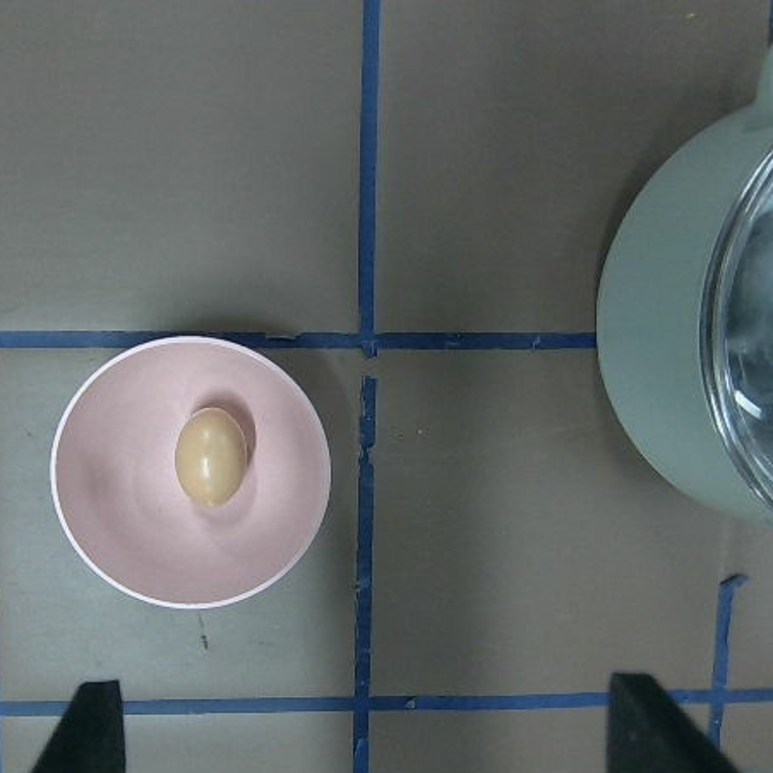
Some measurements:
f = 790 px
How deep is the egg relative to the fingertips, in the gripper's pointing direction? Give it in centimeters. -> about 29.8 cm
Identify whether the egg is left or right of the gripper in the image. -> left
